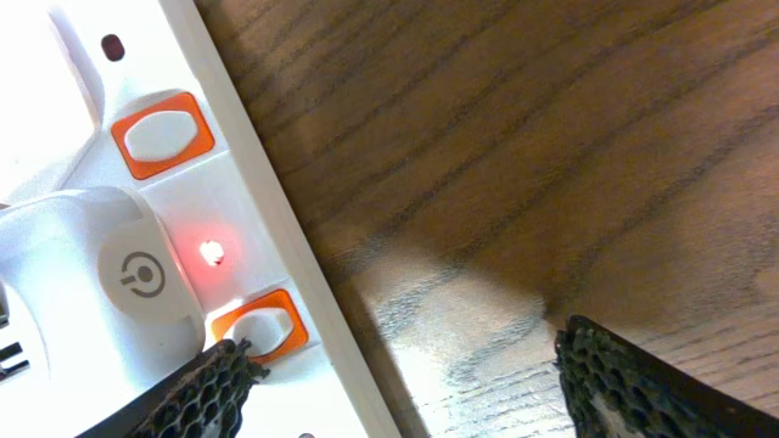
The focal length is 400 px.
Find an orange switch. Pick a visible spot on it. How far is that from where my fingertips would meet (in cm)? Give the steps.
Where the fingertips would meet: at (385, 362), depth ≈ 9.5 cm
Orange switch: at (163, 135), depth ≈ 9.7 cm
Ahead = object depth - fingertip depth = 9.7 - 9.5 = 0.2 cm
Right of the fingertips ≈ -5.5 cm
Down from the fingertips ≈ -5.5 cm
Distance = √(ahead² + right² + down²) = √(0.2² + (-5.5)² + (-5.5)²) = 7.8 cm
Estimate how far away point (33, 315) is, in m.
0.069
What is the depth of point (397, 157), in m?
0.107
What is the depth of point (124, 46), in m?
0.096
